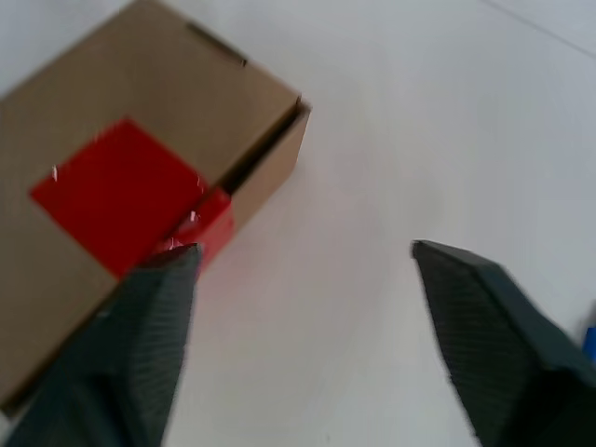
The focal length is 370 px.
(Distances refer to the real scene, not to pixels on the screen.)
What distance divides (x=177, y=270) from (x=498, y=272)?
0.217 feet

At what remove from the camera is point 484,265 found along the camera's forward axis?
73mm

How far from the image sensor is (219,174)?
0.14m

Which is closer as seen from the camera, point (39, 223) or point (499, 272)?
point (499, 272)

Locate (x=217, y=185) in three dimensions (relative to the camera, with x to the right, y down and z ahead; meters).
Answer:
(-0.027, -0.013, 0.137)

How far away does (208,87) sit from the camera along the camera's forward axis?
15.0 cm

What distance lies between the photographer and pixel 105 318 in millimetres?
62

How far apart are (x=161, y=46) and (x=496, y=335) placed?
6.35 inches

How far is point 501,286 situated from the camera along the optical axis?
0.07 metres

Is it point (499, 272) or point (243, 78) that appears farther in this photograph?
point (243, 78)

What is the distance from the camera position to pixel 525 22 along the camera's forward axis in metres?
0.26

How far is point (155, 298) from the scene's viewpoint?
0.07m

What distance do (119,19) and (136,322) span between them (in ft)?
0.49

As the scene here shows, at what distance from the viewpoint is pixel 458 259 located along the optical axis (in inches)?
3.11

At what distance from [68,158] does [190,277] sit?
81mm

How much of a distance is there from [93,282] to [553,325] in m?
0.12

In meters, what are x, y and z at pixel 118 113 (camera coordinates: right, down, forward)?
(-0.067, -0.042, 0.142)

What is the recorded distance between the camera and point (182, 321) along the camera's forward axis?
81 mm

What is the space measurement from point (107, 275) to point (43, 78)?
89mm

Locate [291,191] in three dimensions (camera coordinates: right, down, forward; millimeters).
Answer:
(0, -16, 193)
